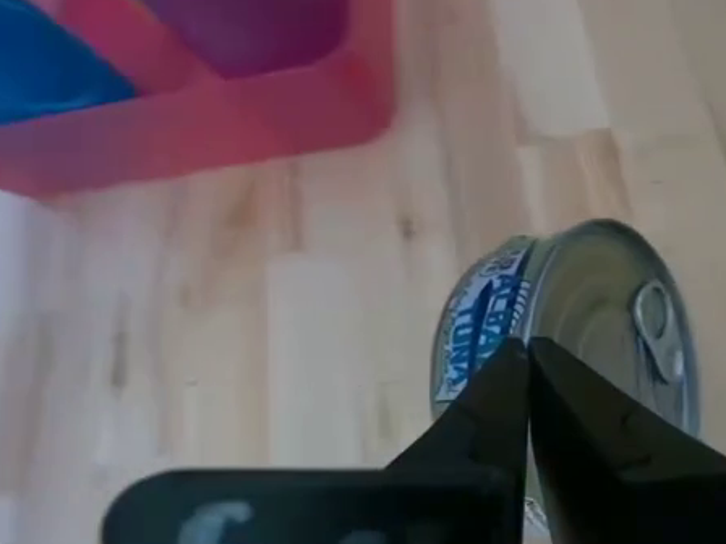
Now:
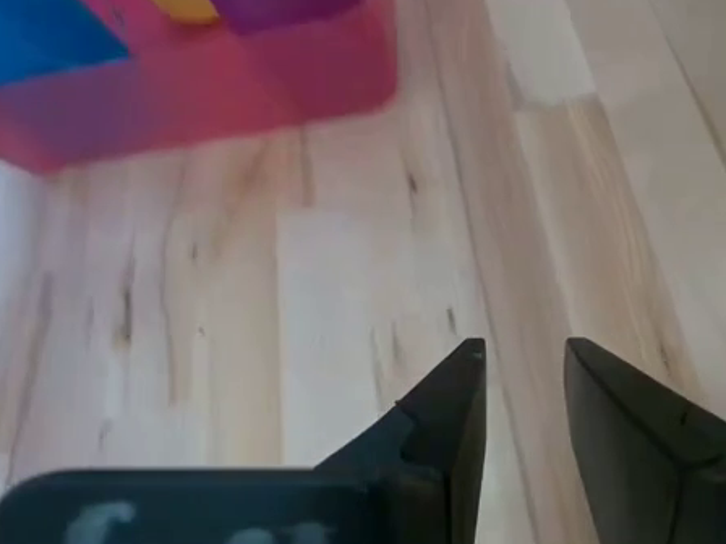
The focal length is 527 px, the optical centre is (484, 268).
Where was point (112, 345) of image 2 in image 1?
[106, 389]
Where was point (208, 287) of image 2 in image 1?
[198, 333]
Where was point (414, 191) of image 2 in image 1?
[406, 238]
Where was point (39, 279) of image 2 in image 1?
[38, 314]
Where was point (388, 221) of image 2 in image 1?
[379, 270]
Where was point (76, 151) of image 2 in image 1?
[69, 182]
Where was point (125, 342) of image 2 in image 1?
[116, 387]
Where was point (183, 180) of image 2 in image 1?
[175, 213]
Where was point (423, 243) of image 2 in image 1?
[415, 298]
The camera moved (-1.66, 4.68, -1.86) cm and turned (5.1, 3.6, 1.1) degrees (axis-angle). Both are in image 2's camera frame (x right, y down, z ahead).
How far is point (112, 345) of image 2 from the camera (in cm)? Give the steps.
In image 1: (106, 389)
Lens distortion: small
With the camera's turn undone = (106, 389) rotated by (-5.1, -3.6, -1.1) degrees = (45, 455)
Disparity in y = 455 − 345 = 110 px
Pixels from centre = 455 − 268 = 187 px
Depth = (focal length × move down − pixels from centre × move ahead) / disparity = (527 × 4.68 − 187 × (-1.86)) / 110 = (2466.36 − (-347.82)) / 110 = 2814.18 / 110 = 25.6 cm
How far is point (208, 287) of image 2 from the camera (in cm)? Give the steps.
In image 1: (198, 333)
Lens distortion: small
With the camera's turn undone = (198, 333) rotated by (-5.1, -3.6, -1.1) degrees = (150, 391)
Disparity in y = 391 − 287 = 104 px
Pixels from centre = 391 − 268 = 123 px
Depth = (focal length × move down − pixels from centre × move ahead) / disparity = (527 × 4.68 − 123 × (-1.86)) / 104 = (2466.36 − (-228.78)) / 104 = 2695.14 / 104 = 25.9 cm
